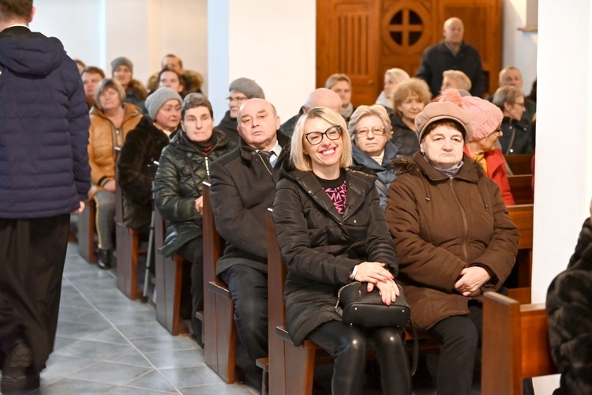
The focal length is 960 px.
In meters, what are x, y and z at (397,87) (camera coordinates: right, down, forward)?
(0.68, -0.74, 6.43)

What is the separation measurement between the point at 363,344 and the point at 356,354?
2.1 inches

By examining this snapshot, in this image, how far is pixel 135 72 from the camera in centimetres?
1262

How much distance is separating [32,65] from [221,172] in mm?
978

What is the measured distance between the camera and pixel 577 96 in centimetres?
361

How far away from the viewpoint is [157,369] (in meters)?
4.72

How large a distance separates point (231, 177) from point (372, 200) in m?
0.87

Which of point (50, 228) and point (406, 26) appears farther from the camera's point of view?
point (406, 26)

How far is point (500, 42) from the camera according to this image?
11258 millimetres

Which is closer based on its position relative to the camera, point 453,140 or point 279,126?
point 453,140

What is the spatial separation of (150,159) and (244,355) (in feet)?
5.89

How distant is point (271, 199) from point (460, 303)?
1162mm

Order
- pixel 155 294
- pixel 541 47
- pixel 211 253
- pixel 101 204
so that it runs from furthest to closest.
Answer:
1. pixel 101 204
2. pixel 155 294
3. pixel 211 253
4. pixel 541 47

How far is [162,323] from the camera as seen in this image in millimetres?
5566

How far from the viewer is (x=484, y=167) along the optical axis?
4668 mm

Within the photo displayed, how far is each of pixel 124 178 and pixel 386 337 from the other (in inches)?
123

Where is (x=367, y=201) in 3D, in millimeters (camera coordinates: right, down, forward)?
(287, 14, 3850)

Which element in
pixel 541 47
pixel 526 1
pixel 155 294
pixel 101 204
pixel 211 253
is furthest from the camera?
pixel 526 1

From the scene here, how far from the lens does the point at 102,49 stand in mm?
12633

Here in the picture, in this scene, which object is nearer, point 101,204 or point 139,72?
point 101,204

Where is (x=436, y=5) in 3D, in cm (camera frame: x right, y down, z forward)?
(161, -219, 1097)

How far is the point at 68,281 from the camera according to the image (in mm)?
6711

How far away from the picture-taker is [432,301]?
3742 mm
